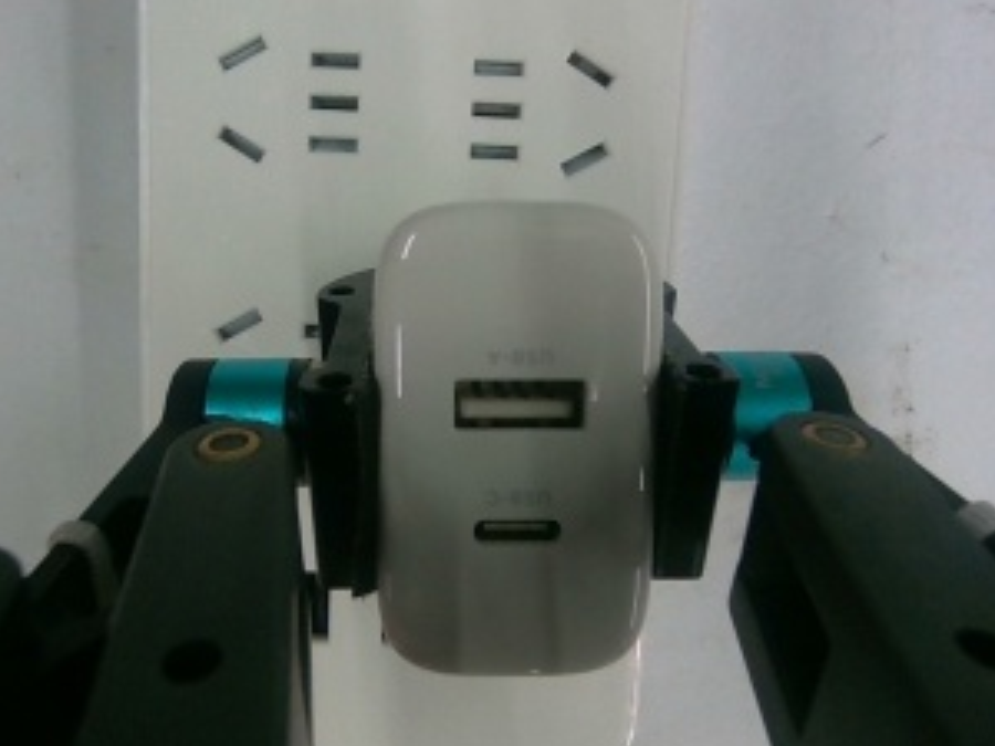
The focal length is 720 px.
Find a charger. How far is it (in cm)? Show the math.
Pixel: (515, 419)
Opposite edges: (519, 203), (519, 671)
Size in pixels = 671 − 203 = 468 px
Real size ≈ 5.9 cm
Distance = focal length × real size ÷ size in pixels = 720 × 5.9 ÷ 468 = 9.1 cm
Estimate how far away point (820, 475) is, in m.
0.07
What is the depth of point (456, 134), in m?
0.11
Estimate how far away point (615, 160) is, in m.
0.11
